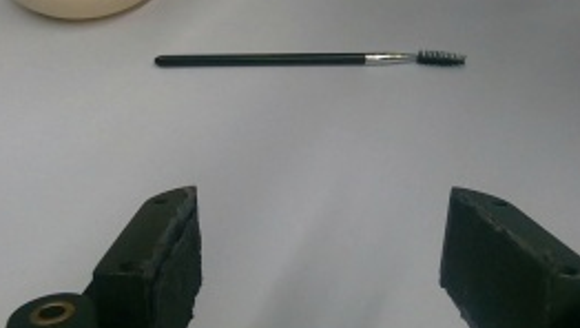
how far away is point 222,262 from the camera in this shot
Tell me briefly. Point 222,262 sits 19.8 cm from the camera.
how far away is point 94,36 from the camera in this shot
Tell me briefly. Point 94,36 sits 27.3 cm from the camera.
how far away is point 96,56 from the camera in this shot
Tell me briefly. Point 96,56 sits 26.4 cm from the camera.
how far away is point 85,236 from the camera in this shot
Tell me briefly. Point 85,236 sits 20.2 cm from the camera.
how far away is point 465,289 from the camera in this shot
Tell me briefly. Point 465,289 sits 9.2 cm from the camera.
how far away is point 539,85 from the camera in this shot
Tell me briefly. Point 539,85 sits 26.5 cm from the camera.
